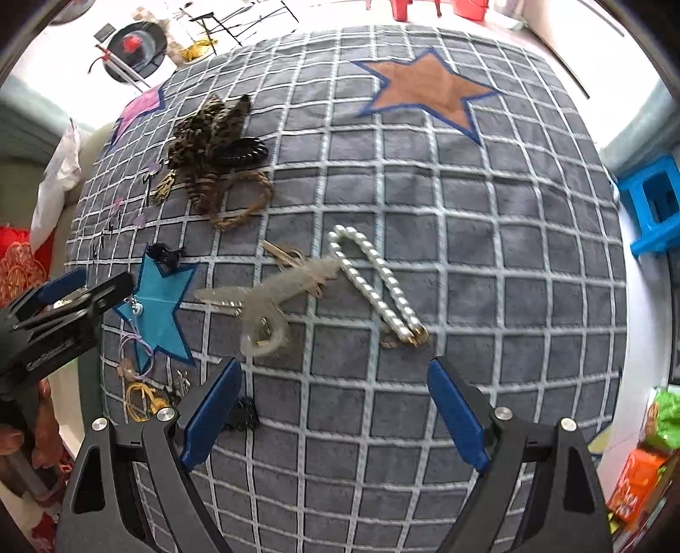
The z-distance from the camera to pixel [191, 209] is 210 mm.
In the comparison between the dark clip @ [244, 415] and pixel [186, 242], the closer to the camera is the dark clip @ [244, 415].
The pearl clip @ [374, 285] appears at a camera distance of 168 mm.
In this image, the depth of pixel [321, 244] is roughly 179 mm.
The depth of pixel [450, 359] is 152 mm.
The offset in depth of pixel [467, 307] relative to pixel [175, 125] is -90 mm.
